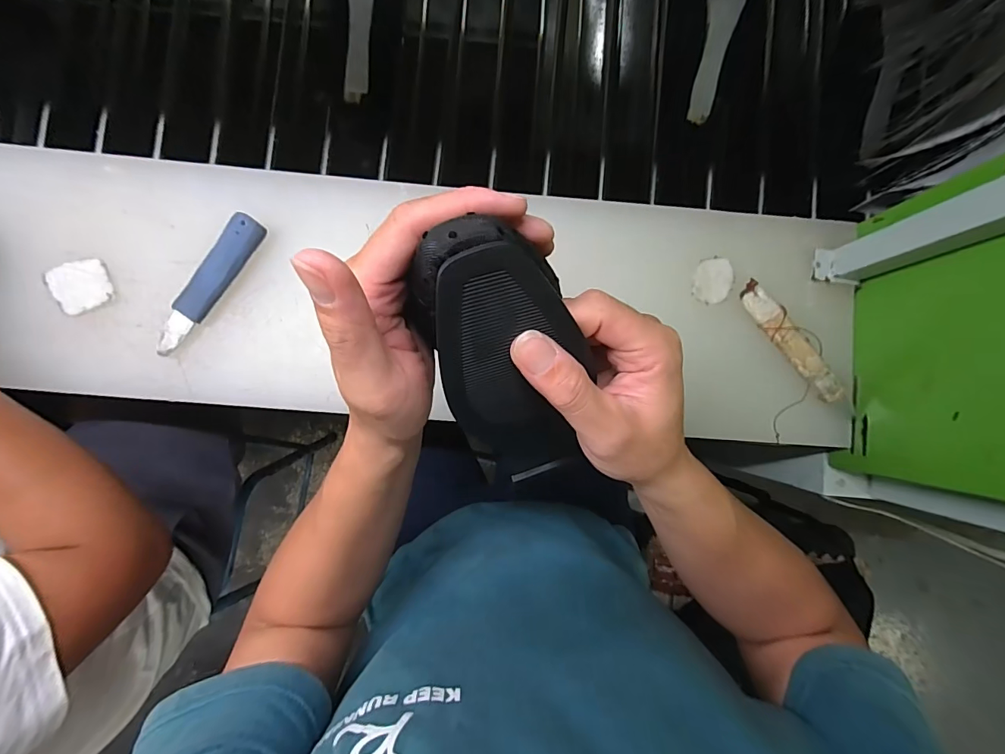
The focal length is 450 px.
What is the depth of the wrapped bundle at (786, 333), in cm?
45.2
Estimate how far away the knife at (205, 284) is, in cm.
43.4
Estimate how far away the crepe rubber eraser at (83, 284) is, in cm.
43.6
